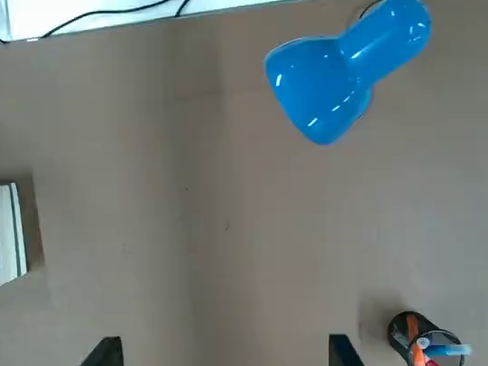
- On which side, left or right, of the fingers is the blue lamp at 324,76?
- Right
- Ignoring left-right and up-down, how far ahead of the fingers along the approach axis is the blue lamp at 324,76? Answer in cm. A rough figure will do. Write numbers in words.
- Seventeen centimetres
